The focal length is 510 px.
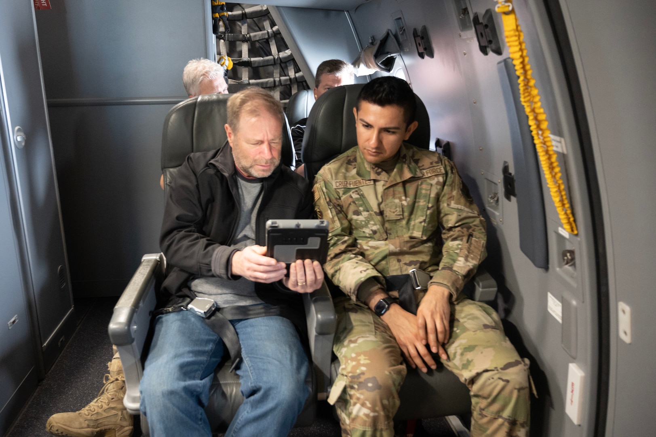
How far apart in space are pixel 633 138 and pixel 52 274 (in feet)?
9.62

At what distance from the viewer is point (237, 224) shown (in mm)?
2096

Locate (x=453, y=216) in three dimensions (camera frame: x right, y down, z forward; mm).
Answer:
(546, -10, 2229)

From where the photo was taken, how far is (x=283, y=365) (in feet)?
5.88

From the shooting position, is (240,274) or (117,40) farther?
(117,40)

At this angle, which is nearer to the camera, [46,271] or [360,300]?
[360,300]

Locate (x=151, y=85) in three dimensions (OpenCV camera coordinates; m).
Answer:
(-1.18, -0.89, 3.42)

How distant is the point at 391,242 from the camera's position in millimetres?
2236

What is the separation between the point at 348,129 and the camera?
2.44m

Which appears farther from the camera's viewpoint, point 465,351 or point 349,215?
point 349,215

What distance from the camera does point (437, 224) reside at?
232cm

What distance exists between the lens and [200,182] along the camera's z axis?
2055mm

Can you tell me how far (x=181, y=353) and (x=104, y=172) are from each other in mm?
2155

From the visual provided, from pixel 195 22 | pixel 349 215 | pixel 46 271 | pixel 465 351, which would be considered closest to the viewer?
pixel 465 351

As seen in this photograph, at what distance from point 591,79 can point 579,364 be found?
0.91 meters

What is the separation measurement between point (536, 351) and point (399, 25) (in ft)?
7.85

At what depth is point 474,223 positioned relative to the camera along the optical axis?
2.21 meters

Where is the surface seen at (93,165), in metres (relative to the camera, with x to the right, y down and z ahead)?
(-1.60, -0.36, 3.48)

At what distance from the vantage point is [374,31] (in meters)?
4.24

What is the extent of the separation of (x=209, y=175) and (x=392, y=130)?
793mm

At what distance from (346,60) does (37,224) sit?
3.53m

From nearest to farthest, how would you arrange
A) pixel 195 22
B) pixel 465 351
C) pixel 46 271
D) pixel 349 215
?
1. pixel 465 351
2. pixel 349 215
3. pixel 46 271
4. pixel 195 22

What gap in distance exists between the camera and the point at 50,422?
217cm
